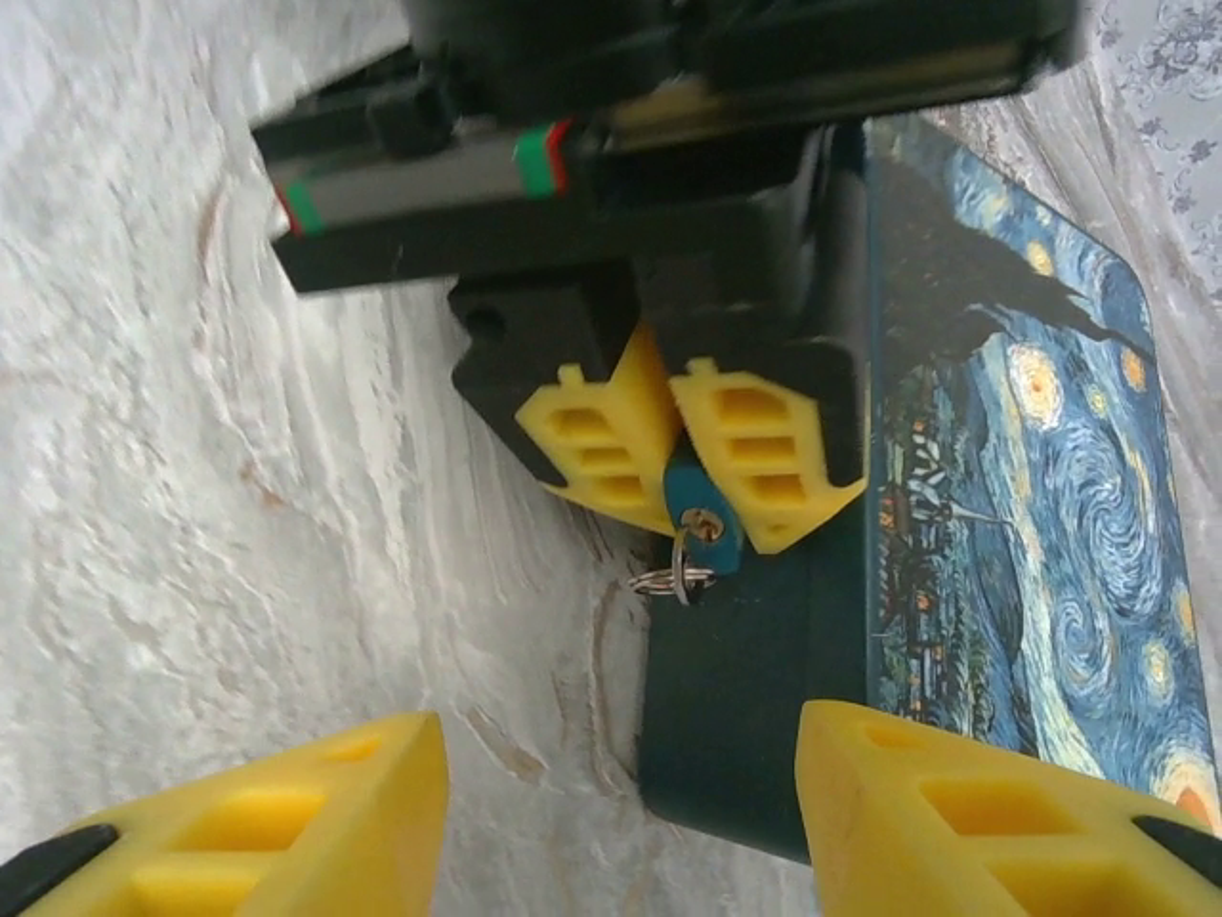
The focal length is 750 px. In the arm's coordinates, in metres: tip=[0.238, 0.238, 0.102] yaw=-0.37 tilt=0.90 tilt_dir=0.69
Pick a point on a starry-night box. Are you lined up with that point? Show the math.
Starry-night box: pixel (1011, 480)
Spot straight below the gripper: (417, 716)
Gap right in the image ≈ 0.106 m
Gap up in the image ≈ 0.050 m
Image right, in the arm's axes = (cos(yaw), sin(yaw)) = (cos(-0.37), sin(-0.37)) = (0.932, -0.362)
Image up, in the arm's axes = (-sin(yaw), cos(yaw)) = (0.362, 0.932)
Move = gap right × image right + gap up × image up = 0.106 × (0.932, -0.362) + 0.050 × (0.362, 0.932) = (0.117, 0.008) m
New position = tip + move = (0.238, 0.238) + (0.117, 0.008) = (0.355, 0.246) m
Distance to move = √(0.117² + 0.008²) = 0.117 m
Lined up (within 0.02 m)? 0.117 ≥ 0.02, so no
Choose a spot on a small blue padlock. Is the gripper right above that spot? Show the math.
Small blue padlock: pixel (703, 501)
Spot straight below the gripper: (417, 716)
Gap right in the image ≈ 0.026 m
Gap up in the image ≈ 0.037 m
Image right, in the arm's axes = (cos(yaw), sin(yaw)) = (cos(-0.37), sin(-0.37)) = (0.932, -0.362)
Image up, in the arm's axes = (-sin(yaw), cos(yaw)) = (0.362, 0.932)
Move = gap right × image right + gap up × image up = 0.026 × (0.932, -0.362) + 0.037 × (0.362, 0.932) = (0.038, 0.025) m
New position = tip + move = (0.238, 0.238) + (0.038, 0.025) = (0.276, 0.263) m
Distance to move = √(0.038² + 0.025²) = 0.045 m
Lined up (within 0.02 m)? 0.045 ≥ 0.02, so no
